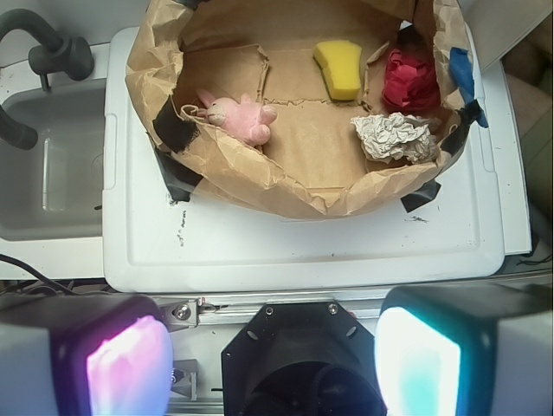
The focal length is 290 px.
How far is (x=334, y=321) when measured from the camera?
26.0cm

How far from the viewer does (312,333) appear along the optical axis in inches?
9.83

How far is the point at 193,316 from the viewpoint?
0.270 metres

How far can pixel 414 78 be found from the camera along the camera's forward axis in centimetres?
24.0

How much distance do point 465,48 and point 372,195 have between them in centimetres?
13.4

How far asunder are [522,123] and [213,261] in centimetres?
47.3

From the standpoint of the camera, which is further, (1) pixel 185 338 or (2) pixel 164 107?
(1) pixel 185 338

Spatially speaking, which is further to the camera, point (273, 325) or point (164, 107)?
point (273, 325)

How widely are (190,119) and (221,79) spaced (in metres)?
0.154

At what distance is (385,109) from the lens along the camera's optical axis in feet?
0.933

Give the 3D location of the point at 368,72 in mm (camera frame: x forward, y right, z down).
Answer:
(281, 106, -141)

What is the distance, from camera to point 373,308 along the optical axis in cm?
27.0

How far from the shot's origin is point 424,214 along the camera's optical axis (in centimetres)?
27.8

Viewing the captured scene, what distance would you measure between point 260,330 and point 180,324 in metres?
0.078

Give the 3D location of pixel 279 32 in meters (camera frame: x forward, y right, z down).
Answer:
(0.293, 0.017, -0.189)

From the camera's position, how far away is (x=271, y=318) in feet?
0.867

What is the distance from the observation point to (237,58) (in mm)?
292

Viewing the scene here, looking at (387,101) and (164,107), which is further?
(387,101)

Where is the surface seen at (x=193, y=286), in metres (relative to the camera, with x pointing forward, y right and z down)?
(0.279, -0.068, 0.073)

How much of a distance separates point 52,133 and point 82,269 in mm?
186

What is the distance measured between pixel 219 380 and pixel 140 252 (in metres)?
0.155
